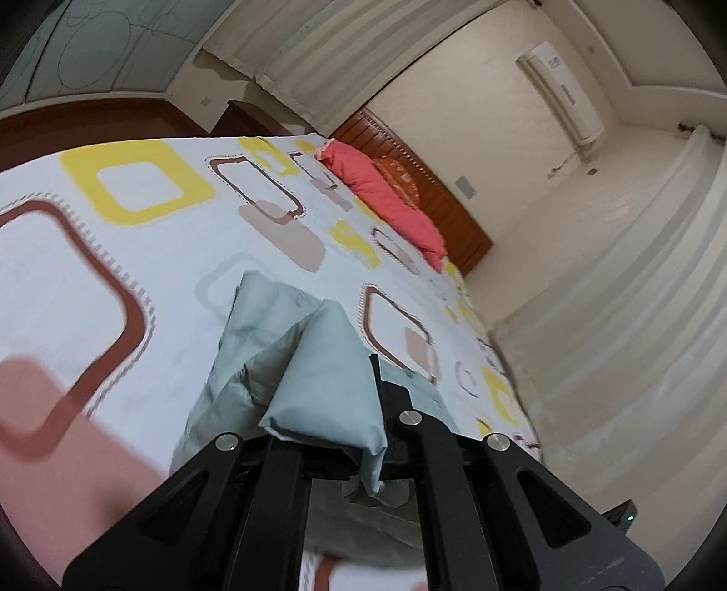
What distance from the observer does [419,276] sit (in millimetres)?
1118

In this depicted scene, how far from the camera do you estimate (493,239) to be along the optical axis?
1.957 m

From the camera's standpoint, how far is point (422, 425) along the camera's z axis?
0.075 metres

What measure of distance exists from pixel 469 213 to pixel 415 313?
4.552ft

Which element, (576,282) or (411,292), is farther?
(576,282)

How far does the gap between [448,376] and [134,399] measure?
0.672 meters

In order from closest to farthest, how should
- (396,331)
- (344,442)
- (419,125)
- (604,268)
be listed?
(344,442) → (396,331) → (604,268) → (419,125)

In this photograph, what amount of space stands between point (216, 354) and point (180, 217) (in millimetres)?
217

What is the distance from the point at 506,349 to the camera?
1.196 m

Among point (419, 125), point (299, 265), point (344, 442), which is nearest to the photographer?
point (344, 442)

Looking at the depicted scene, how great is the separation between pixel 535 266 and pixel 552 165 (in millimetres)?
947

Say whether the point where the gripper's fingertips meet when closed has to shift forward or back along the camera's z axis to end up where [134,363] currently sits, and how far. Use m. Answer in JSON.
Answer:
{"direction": "forward", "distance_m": 0.050}

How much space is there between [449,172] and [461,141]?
246 mm

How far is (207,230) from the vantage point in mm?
364

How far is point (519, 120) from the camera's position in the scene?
59.03 inches

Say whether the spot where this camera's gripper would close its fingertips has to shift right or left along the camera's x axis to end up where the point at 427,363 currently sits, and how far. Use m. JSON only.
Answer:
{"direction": "right", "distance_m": 0.149}

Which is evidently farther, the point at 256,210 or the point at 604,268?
the point at 604,268

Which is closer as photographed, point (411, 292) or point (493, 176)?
point (411, 292)

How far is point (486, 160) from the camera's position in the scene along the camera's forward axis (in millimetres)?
1683

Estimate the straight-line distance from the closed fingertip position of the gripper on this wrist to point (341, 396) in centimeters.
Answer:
5.6

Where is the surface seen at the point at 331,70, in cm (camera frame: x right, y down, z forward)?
(-20.9, -142.9, 135.1)

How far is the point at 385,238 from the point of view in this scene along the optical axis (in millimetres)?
1121

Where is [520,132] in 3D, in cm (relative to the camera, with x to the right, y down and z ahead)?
(111.7, -117.2, 154.3)

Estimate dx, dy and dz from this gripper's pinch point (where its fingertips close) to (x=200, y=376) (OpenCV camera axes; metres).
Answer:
(-0.158, 0.043, 0.099)

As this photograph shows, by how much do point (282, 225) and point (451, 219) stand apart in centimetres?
156.1

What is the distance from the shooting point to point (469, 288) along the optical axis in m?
1.873

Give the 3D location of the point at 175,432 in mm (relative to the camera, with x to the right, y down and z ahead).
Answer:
(-159, 115, 175)
